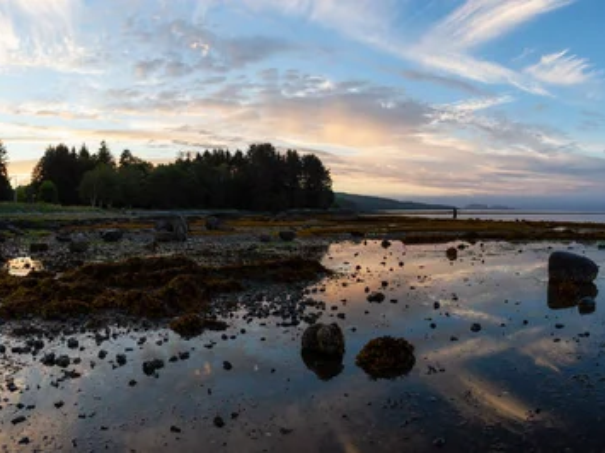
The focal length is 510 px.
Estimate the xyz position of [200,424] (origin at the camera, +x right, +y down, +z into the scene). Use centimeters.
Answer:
(-181, 359, 946)

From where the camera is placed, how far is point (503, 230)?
68381 millimetres

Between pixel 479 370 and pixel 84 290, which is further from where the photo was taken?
pixel 84 290

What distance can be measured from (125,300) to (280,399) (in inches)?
394

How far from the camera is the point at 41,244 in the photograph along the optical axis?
37353 mm

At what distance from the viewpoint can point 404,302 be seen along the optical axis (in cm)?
1975

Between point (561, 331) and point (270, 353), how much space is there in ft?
30.3

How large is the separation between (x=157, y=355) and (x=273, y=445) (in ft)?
19.1

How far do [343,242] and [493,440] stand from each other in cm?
4115

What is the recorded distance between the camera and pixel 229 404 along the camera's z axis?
1032 cm

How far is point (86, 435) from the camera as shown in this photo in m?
9.15

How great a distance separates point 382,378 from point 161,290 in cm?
1122

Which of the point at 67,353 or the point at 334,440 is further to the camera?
the point at 67,353

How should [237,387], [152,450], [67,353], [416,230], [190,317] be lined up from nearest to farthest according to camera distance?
[152,450] < [237,387] < [67,353] < [190,317] < [416,230]

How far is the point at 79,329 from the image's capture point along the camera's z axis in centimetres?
1589

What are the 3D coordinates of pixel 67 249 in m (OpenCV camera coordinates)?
(-16.06, 1.59, 37.19)

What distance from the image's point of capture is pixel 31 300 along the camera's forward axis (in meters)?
18.1

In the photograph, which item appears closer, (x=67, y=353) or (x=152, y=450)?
(x=152, y=450)

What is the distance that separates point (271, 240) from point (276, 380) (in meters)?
37.5

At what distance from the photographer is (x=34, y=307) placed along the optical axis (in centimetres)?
1775

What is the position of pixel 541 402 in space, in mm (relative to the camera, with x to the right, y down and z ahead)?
(4903, 3627, 9996)

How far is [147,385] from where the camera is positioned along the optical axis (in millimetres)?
11322

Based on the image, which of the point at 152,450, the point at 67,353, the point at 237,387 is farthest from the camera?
the point at 67,353
